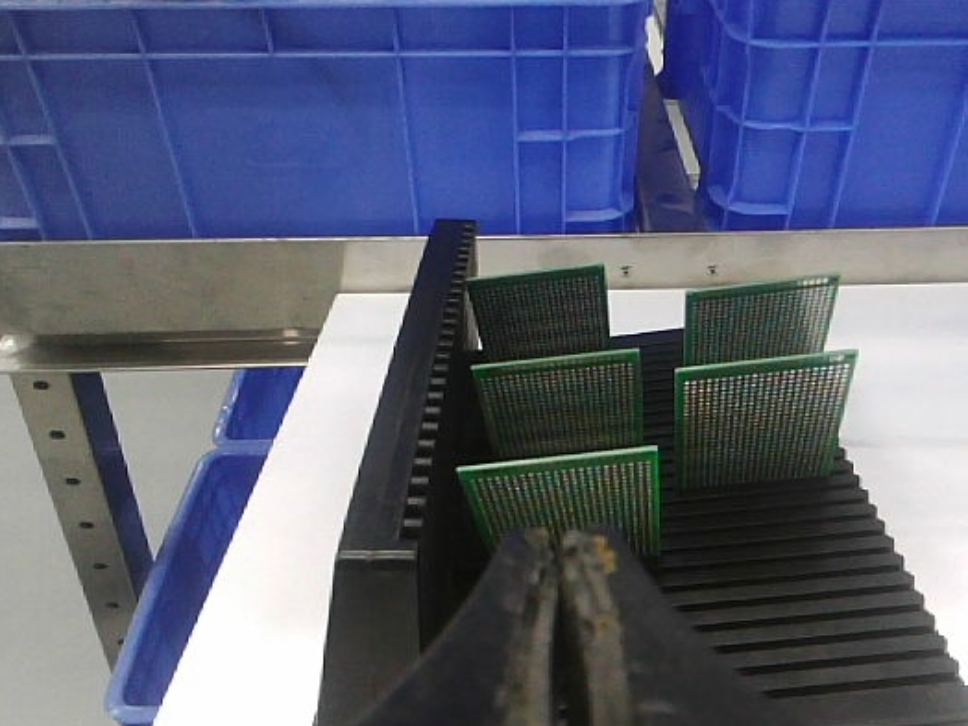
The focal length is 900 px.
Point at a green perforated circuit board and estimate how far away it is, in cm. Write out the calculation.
Pixel: (752, 422)
Edges: (676, 428), (843, 412)
Apparent size = sqrt((843 - 676)**2 + (428 - 412)**2) = 168 px
Actual size ~ 6.1 cm
Distance = focal length * actual size / apparent size = 900 * 6.1 / 168 = 32.7 cm
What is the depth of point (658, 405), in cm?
40.1
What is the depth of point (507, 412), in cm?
33.6
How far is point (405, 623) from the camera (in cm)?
22.9
